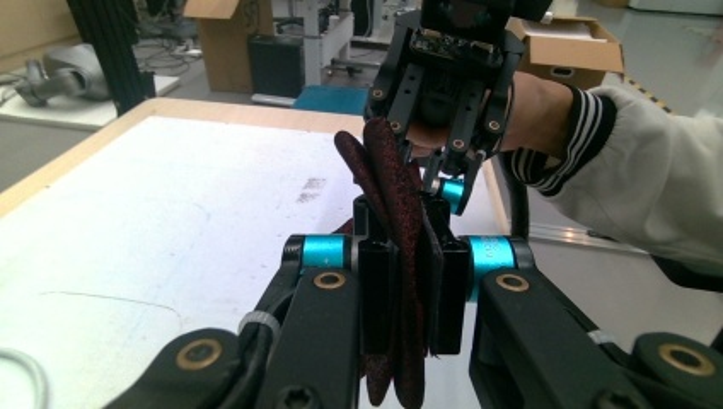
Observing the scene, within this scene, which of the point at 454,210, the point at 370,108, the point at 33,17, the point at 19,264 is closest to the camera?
the point at 454,210

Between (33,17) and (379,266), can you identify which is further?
(33,17)

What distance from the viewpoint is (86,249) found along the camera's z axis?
1.132ft

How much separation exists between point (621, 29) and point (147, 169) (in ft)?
13.52

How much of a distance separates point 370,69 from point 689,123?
7.935ft

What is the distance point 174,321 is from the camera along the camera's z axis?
29.0 centimetres

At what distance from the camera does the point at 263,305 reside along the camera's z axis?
72 mm

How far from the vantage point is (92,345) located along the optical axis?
0.889 feet

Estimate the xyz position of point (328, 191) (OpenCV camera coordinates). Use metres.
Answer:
(-0.039, -0.015, 0.432)

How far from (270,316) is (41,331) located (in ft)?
1.04

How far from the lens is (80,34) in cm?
273.4

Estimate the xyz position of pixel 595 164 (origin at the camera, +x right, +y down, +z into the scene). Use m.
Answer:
(0.184, -0.032, 0.290)

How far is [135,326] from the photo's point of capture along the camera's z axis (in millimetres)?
285

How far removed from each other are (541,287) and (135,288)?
1.101 feet

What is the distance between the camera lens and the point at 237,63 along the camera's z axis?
6.948 feet

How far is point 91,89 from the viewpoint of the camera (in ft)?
6.18

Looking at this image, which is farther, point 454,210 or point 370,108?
point 370,108

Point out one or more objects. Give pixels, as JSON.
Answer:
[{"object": "dark red bow tie", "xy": [410, 242]}]
